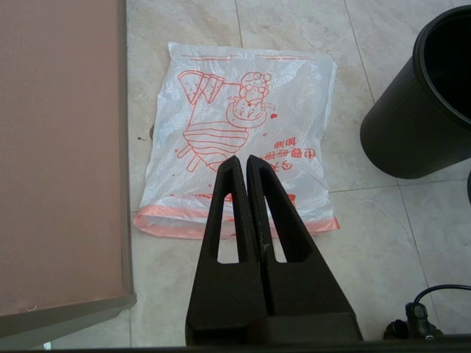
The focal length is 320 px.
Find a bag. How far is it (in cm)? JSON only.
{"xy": [244, 103], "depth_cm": 73.7}
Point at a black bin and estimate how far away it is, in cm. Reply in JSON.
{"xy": [451, 109], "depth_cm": 46.1}
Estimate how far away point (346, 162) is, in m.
0.739
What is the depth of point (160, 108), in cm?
74.2
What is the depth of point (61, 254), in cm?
38.6
